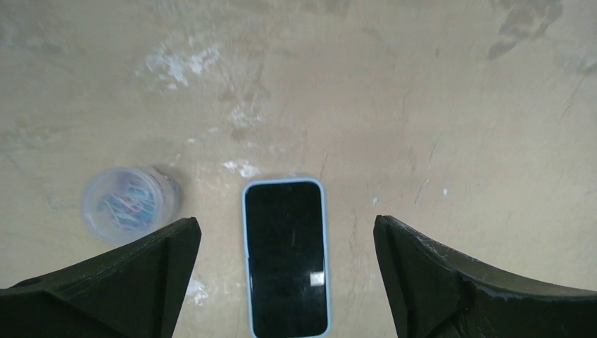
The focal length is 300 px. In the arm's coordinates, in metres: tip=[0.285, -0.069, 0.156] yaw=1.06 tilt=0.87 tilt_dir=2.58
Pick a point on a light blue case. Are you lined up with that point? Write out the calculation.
Light blue case: pixel (293, 179)
Going straight down, the gripper lands at: (285, 204)
Offset right in the image ≈ 0.007 m
Offset up in the image ≈ 0.022 m
Image right, in the arm's axes = (cos(yaw), sin(yaw)) = (cos(1.06), sin(1.06)) = (0.489, 0.872)
Image up, in the arm's axes = (-sin(yaw), cos(yaw)) = (-0.872, 0.489)
Move = offset right * image right + offset up * image up = 0.007 * (0.489, 0.872) + 0.022 * (-0.872, 0.489) = (-0.016, 0.017) m
New position = tip + move = (0.285, -0.069) + (-0.016, 0.017) = (0.269, -0.052) m
Distance to move = sqrt((-0.016)^2 + 0.017^2) = 0.023 m
Lined up (within 0.02 m)? 0.023 >= 0.02, so no
